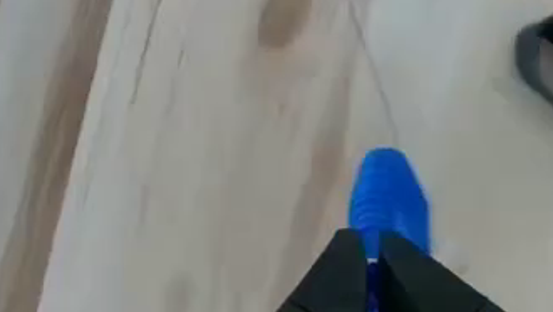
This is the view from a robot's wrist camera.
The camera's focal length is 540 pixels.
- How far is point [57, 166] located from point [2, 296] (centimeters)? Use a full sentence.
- The vector from point [57, 166] to point [2, 296] has a length of 5.6 centimeters.
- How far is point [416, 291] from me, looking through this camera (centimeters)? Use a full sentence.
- The z-distance from the camera to point [416, 291] is 7.6 centimeters.
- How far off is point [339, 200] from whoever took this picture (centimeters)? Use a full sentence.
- The camera sees point [339, 200] at a depth of 20.5 centimeters.
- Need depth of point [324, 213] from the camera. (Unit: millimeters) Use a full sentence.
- The distance between the lens and point [324, 213] is 206 millimeters.
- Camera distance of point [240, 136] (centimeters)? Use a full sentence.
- From where the picture was taken, point [240, 136] is about 21.0 centimeters away.
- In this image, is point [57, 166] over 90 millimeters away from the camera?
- yes
